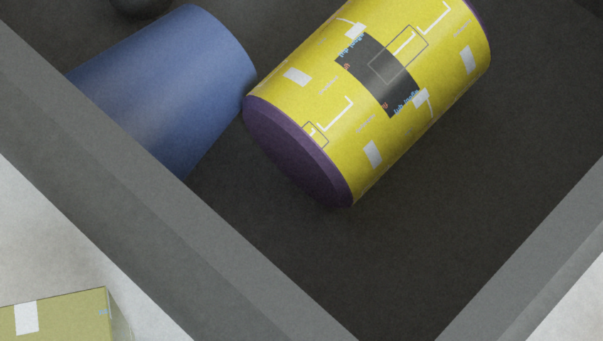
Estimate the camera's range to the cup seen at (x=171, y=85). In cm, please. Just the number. 44.7
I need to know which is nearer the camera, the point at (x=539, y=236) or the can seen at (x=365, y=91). point at (x=539, y=236)
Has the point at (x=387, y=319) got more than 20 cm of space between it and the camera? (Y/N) Y.
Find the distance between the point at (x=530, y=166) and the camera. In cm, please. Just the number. 50.6
